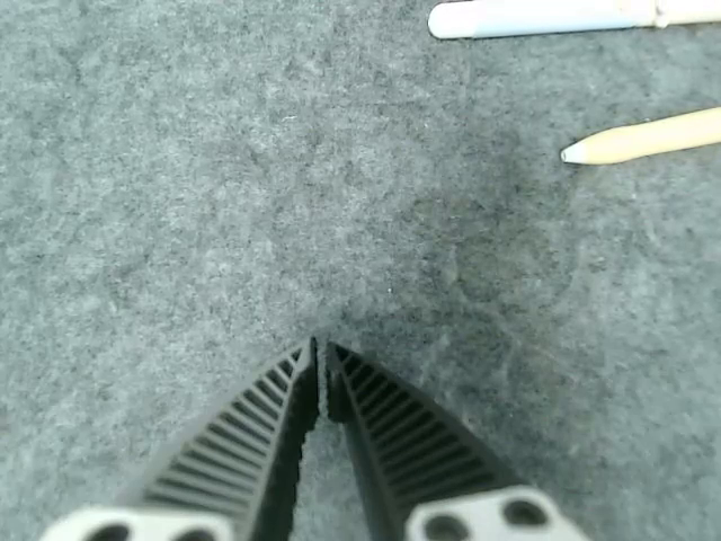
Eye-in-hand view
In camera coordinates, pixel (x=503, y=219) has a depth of 145 mm.
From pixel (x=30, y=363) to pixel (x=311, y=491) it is 85 mm.
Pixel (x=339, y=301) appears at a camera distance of 141 mm.
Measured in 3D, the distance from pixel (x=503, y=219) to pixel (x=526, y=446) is 62 mm.
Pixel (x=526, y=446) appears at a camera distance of 138 mm.
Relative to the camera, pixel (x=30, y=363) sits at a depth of 142 mm.
